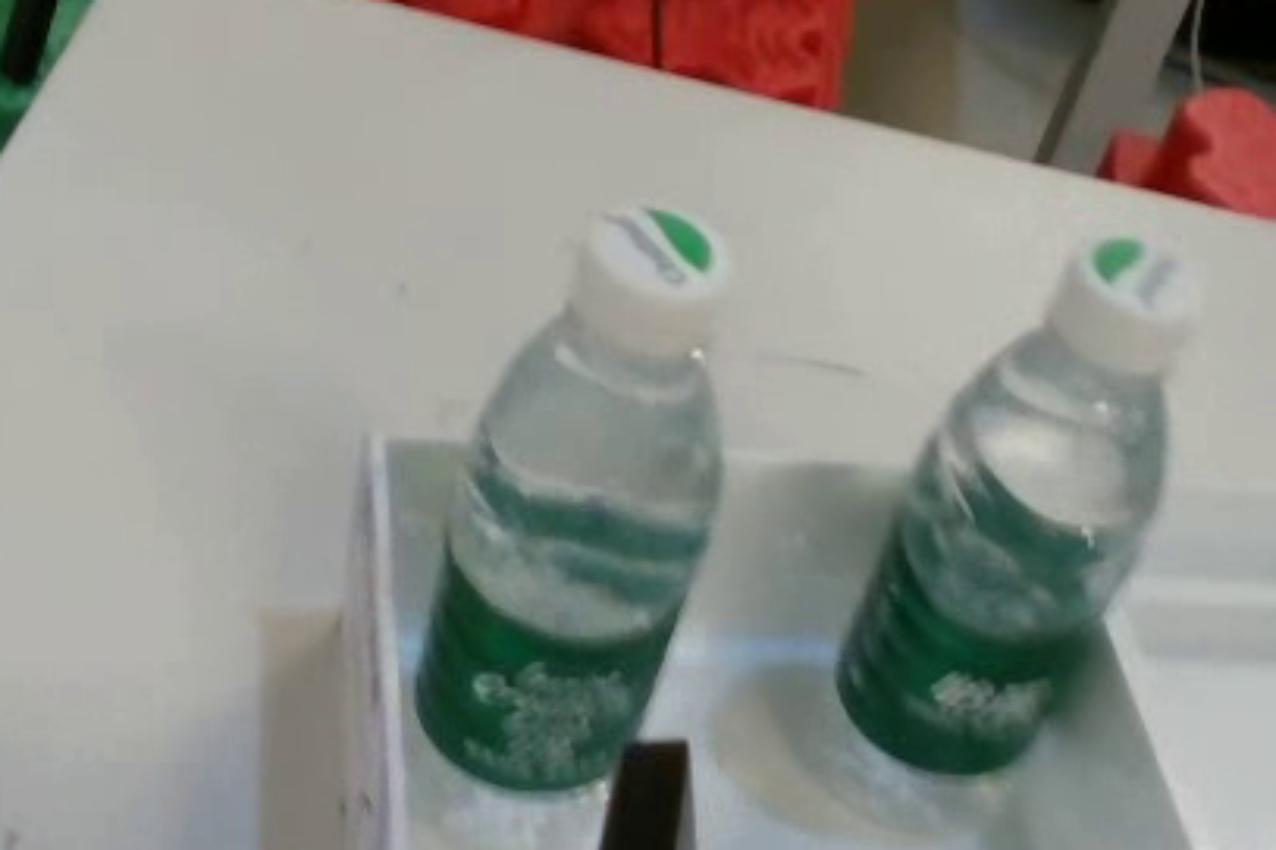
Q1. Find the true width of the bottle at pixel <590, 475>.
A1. It's about 57 mm across.

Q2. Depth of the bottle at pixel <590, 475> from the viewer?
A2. The bottle at pixel <590, 475> sits about 409 mm away.

